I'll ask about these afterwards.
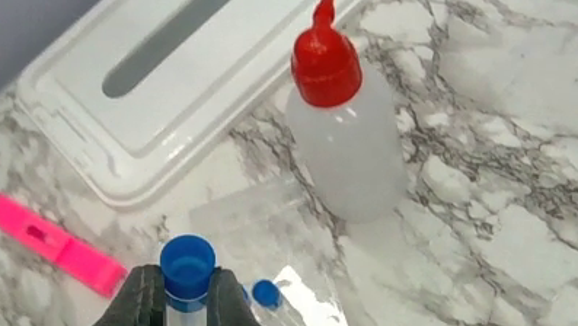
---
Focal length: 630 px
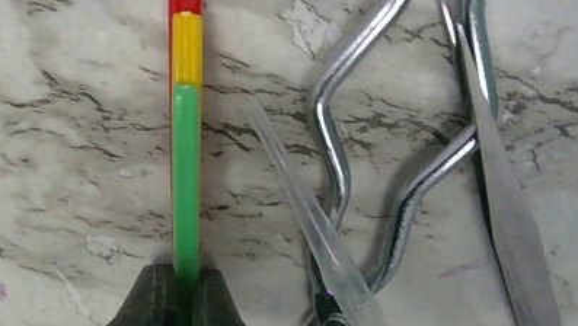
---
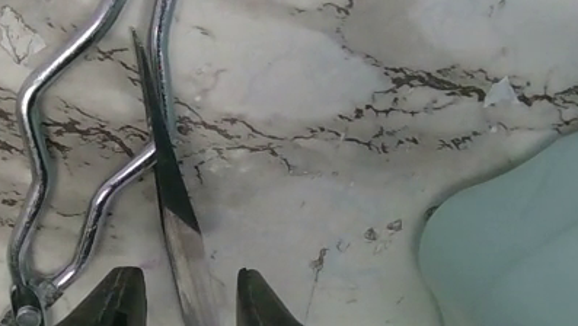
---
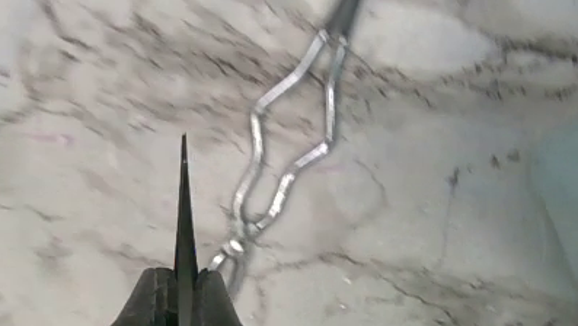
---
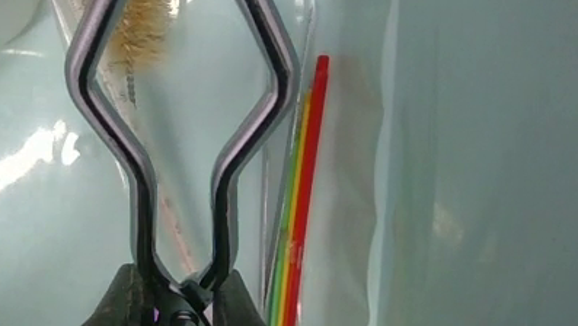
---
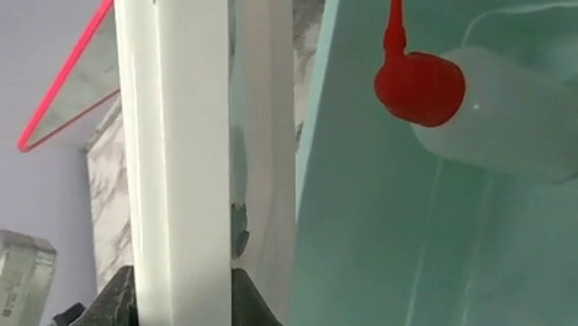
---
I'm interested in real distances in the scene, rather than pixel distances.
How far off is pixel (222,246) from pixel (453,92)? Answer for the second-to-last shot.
6.3 centimeters.

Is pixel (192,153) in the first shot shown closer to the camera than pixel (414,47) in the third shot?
Nope.

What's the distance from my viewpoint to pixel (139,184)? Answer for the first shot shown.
46.6 centimeters.

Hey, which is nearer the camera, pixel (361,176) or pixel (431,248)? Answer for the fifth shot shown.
Pixel (431,248).

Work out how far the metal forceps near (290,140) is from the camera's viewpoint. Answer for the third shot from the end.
26.3 centimeters.

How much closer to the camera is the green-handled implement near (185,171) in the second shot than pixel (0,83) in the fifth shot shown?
7.7 centimeters.

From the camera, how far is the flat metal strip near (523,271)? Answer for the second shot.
14.7 centimeters.

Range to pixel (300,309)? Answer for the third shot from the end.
27.7 centimeters.

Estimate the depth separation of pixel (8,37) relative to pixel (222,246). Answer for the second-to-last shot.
6.6 centimeters.

